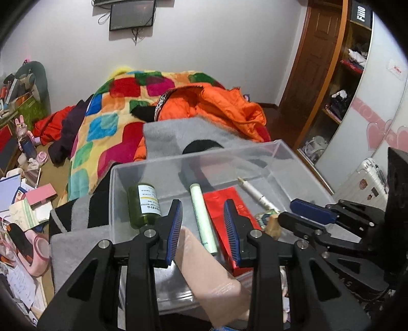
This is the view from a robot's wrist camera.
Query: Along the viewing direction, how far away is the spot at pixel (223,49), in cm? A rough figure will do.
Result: 138 centimeters.
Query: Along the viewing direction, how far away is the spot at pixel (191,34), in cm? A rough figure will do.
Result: 116 centimeters.
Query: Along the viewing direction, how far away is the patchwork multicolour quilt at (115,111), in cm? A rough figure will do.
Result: 53 centimeters.
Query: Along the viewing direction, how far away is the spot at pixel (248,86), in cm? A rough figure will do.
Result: 188 centimeters.
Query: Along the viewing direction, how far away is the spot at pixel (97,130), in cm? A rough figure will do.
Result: 47 centimeters.
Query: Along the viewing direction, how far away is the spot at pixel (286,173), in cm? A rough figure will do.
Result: 24 centimeters.
